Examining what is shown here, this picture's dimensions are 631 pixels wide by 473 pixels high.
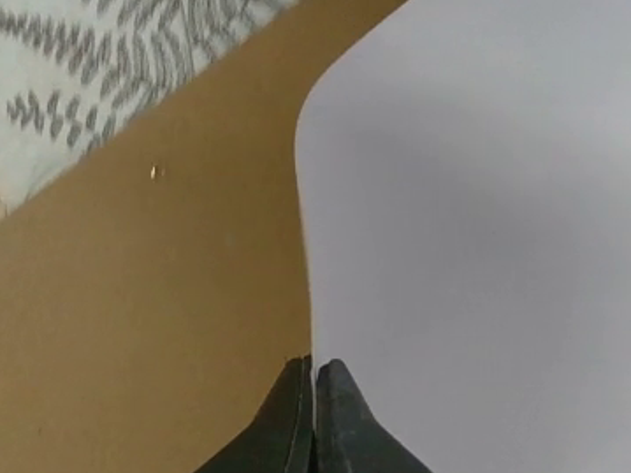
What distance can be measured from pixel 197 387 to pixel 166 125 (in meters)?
0.073

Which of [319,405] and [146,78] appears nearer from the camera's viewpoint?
[319,405]

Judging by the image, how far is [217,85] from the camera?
8.02 inches

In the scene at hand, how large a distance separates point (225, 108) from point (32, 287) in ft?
0.232

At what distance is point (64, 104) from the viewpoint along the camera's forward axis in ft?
0.662

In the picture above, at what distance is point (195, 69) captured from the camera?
205 millimetres

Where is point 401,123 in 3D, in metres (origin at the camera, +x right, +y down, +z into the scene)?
(0.023, -0.030, 0.206)

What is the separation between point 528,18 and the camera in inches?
8.14

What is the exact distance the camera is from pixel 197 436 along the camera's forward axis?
0.216 meters

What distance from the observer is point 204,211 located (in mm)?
207

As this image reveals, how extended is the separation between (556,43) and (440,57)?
0.032 meters

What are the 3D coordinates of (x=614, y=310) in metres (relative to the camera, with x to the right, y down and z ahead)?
(0.086, 0.021, 0.217)

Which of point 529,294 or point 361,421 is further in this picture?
point 529,294

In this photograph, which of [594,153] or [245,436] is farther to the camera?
[594,153]

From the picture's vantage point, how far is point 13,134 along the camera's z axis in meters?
0.201

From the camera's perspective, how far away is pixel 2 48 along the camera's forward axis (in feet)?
0.651

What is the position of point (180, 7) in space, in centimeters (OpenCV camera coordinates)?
(-3.5, -6.0, 20.3)

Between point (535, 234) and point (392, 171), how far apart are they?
44mm

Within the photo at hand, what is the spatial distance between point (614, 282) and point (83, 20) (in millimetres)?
162

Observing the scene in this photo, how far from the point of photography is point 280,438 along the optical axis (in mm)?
98

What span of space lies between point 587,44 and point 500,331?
3.23 inches
